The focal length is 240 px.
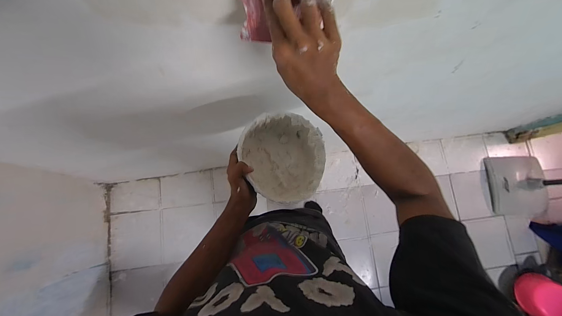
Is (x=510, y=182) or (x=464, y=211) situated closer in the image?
(x=510, y=182)

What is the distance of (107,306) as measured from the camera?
1132 millimetres

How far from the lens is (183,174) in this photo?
1296mm

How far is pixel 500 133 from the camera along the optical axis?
1.374m

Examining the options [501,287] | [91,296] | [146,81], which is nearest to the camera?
[146,81]

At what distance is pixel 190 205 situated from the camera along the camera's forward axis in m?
1.330

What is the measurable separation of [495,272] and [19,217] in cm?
221.5

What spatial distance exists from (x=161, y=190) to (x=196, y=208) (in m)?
0.209

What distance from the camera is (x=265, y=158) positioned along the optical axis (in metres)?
0.545

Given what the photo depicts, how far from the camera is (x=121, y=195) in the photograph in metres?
1.207

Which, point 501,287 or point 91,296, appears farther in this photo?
point 501,287

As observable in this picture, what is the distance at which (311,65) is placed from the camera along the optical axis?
0.274 meters

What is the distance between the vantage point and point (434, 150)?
55.95 inches

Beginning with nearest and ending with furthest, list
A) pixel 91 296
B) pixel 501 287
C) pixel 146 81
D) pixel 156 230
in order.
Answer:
pixel 146 81 → pixel 91 296 → pixel 156 230 → pixel 501 287

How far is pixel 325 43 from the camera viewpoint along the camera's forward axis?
26.2cm

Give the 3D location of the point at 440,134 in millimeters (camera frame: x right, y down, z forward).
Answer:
(956, -140, 1431)

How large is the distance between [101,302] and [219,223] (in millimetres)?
1112

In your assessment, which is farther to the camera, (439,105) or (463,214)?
(463,214)

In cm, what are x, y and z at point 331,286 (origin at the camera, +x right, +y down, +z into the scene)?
(5.8, 14.7, 27.2)

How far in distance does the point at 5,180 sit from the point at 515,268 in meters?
2.274

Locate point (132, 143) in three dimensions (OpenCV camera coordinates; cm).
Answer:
(-52.1, -5.1, 84.2)

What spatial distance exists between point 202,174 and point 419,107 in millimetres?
1319

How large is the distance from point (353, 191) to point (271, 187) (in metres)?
0.920
